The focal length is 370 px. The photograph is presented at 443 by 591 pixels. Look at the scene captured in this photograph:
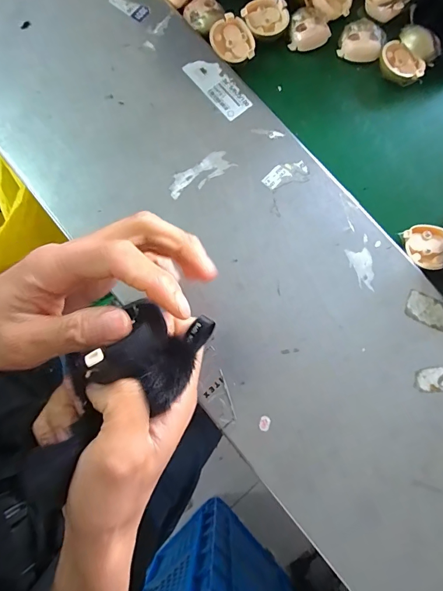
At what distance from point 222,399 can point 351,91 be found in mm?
362

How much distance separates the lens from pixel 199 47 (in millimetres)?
390

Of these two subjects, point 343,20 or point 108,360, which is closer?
point 108,360

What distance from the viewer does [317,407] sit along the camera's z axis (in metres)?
0.338

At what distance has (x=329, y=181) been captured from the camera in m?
0.365

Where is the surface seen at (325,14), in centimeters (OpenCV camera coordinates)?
(11.7, -31.5, 39.7)

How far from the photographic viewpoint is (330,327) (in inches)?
13.71

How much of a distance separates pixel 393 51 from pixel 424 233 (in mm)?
208

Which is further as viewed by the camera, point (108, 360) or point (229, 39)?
point (229, 39)

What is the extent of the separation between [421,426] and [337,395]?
80mm

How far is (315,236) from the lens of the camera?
0.358 m

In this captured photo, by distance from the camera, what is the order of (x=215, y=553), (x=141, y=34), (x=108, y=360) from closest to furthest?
(x=108, y=360) → (x=141, y=34) → (x=215, y=553)

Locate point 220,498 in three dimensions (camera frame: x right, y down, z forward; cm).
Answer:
(0.0, 51.0, 97.9)

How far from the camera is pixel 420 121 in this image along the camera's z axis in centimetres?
40.3

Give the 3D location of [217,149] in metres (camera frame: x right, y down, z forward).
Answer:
(-0.004, -0.148, 0.372)

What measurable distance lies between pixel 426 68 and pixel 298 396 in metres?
0.379

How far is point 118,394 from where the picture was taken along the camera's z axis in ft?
0.636

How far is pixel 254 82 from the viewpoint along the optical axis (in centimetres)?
40.2

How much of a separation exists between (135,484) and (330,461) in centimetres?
19.4

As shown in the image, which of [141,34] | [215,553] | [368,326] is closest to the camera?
[368,326]

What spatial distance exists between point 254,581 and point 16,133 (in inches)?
35.62

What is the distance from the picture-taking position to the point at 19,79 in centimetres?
39.1

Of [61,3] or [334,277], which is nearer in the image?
[334,277]
